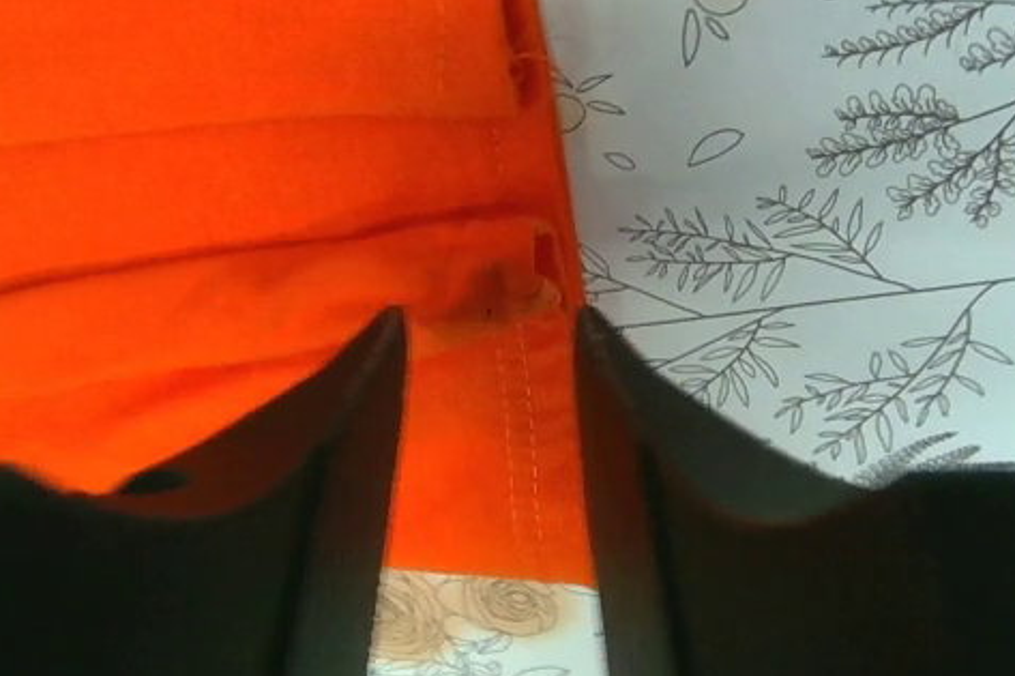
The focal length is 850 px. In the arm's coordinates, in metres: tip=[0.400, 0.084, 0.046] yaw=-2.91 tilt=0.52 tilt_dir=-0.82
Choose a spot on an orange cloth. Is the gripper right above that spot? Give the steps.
Orange cloth: pixel (179, 71)
Spot straight below the gripper: (514, 278)
Error right in the image ≈ -0.073 m
Error up in the image ≈ 0.034 m
Image right, in the arm's axes = (cos(yaw), sin(yaw)) = (cos(-2.91), sin(-2.91)) = (-0.973, -0.230)
Image up, in the arm's axes = (-sin(yaw), cos(yaw)) = (0.230, -0.973)
Move = error right × image right + error up × image up = -0.073 × (-0.973, -0.230) + 0.034 × (0.230, -0.973) = (0.079, -0.016) m
New position = tip + move = (0.400, 0.084) + (0.079, -0.016) = (0.479, 0.068) m
Distance to move = √(0.079² + (-0.016)²) = 0.081 m
Lined up (within 0.02 m)? 0.081 ≥ 0.02, so no
